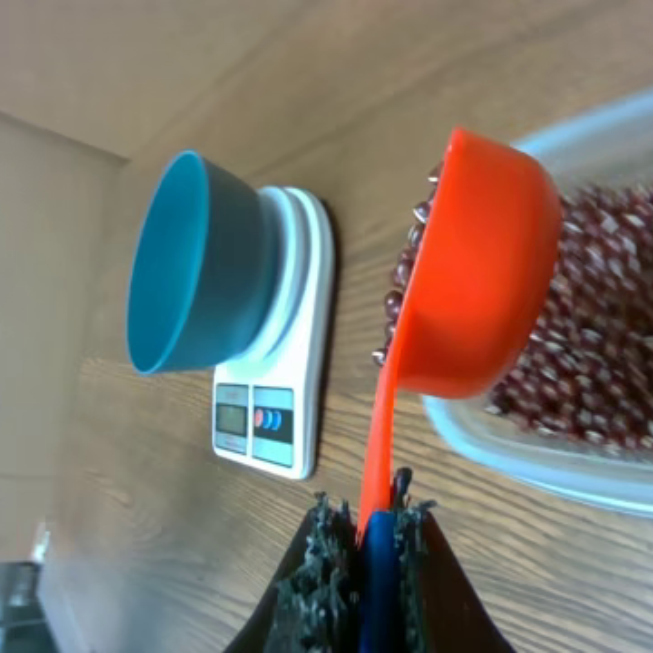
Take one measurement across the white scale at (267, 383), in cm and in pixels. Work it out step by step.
Actual size ≈ 21.2 cm
Opposite edges: (259, 469), (289, 188)
Size in the image = √((289 − 259)² + (469 − 188)²) = 283 px
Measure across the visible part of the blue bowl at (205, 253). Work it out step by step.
Actual size ≈ 13.9 cm
Opposite edges: (188, 369), (221, 168)
Size in the image = √((221 − 188)² + (369 − 168)²) = 204 px
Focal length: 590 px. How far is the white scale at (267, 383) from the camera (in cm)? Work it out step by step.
Depth = focal length × actual size ÷ size in the image = 590 × 21.2 ÷ 283 = 44.2 cm
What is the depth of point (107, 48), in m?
0.720
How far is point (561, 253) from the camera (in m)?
0.224
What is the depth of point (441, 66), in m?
0.381
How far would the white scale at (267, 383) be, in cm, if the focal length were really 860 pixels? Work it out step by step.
Depth = focal length × actual size ÷ size in the image = 860 × 21.2 ÷ 283 = 64.4 cm
